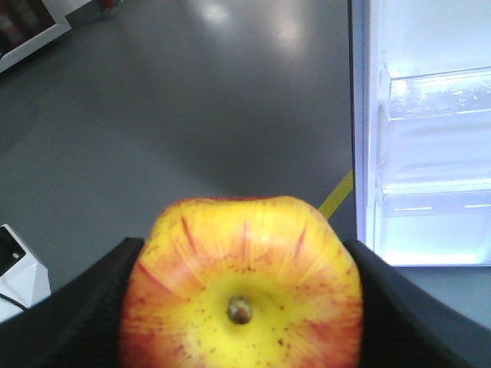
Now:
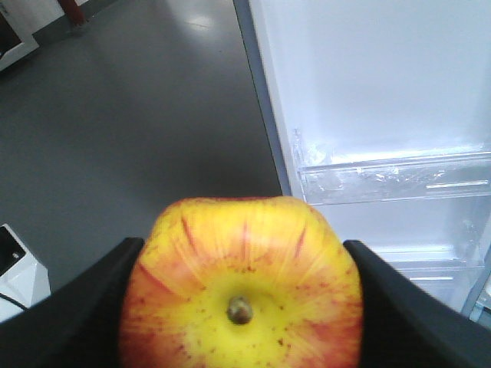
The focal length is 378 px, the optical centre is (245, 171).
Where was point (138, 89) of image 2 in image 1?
[170, 68]
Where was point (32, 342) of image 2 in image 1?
on the gripper
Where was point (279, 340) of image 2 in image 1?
moved
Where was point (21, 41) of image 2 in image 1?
[55, 22]
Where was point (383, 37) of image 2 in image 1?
out of view
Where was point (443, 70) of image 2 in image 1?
out of view
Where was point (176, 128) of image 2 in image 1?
[211, 103]
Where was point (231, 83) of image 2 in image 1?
[262, 61]
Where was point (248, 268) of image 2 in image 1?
moved
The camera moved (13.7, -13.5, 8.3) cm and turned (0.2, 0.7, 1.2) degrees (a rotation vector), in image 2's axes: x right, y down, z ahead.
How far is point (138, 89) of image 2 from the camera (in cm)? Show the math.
Same point in image 1: (170, 68)
Lens distortion: small
Corrected for the turn = (170, 68) rotated by (-0.2, -0.7, -1.2) degrees = (163, 71)
Shift in x = 163 - 138 = 25 px
Pixels from centre = 163 - 245 = -82 px
Depth = (focal length × move right - pixels from centre × move ahead) / shift = (378 × 13.7 - (-82) × 8.3) / 25 = (5178.6 - (-680.6)) / 25 = 5859.2 / 25 = 234.4 cm
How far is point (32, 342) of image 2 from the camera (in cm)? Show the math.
Same point in image 1: it moves with the camera, so can't triangulate
Depth ≈ 6.4 cm
